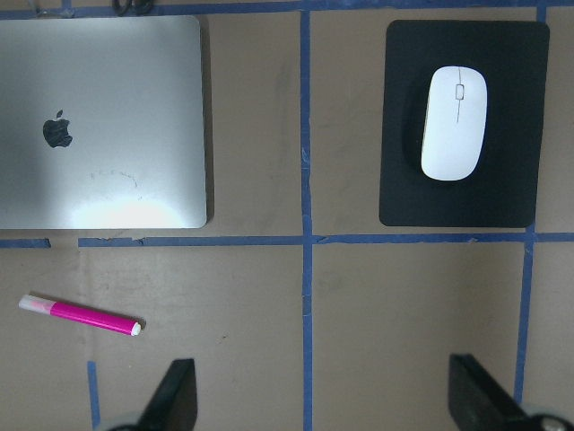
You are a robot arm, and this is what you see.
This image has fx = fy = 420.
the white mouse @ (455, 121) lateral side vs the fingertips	Right.
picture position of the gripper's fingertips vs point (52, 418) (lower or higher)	Higher.
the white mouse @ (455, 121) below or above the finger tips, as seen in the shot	Above.
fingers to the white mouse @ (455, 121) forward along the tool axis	10.4 inches.
